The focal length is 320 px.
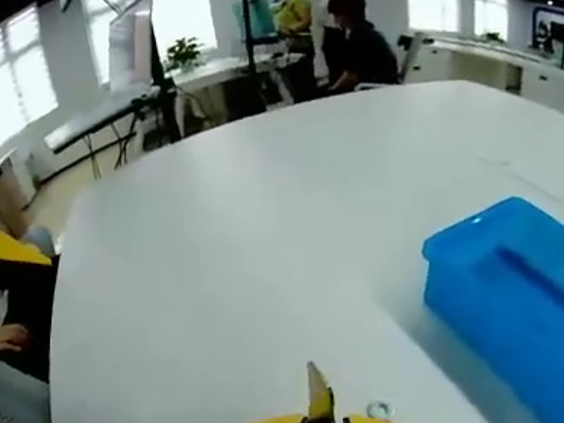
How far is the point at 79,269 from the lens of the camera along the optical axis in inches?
12.86

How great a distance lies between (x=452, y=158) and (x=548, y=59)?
5.24 metres

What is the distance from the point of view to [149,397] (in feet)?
0.59

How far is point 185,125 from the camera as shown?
83.90 inches

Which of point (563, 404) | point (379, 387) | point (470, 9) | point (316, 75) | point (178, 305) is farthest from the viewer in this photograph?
point (470, 9)

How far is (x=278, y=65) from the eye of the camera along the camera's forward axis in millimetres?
2084

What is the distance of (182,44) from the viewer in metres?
2.70

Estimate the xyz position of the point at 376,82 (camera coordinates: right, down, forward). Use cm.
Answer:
(53.8, -79.2, 176.4)

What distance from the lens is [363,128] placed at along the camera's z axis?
0.53 metres

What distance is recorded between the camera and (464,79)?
264.3 cm

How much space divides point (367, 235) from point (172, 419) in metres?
0.22

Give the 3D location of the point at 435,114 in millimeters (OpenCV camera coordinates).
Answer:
(302, -208, 578)

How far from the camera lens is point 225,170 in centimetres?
46.1

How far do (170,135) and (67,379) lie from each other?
2.420ft

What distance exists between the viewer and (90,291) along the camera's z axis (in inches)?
11.29

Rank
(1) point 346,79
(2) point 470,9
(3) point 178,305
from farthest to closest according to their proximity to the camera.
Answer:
(2) point 470,9
(1) point 346,79
(3) point 178,305

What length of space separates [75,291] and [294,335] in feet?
0.83

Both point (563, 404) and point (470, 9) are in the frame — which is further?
point (470, 9)

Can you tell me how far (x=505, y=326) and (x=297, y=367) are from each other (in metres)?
0.13

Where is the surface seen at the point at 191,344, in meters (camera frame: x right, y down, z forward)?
(-0.068, 0.094, 0.213)

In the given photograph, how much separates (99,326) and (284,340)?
0.17m

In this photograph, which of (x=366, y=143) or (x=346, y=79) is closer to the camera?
(x=366, y=143)

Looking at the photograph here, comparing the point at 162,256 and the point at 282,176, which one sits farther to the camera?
the point at 282,176
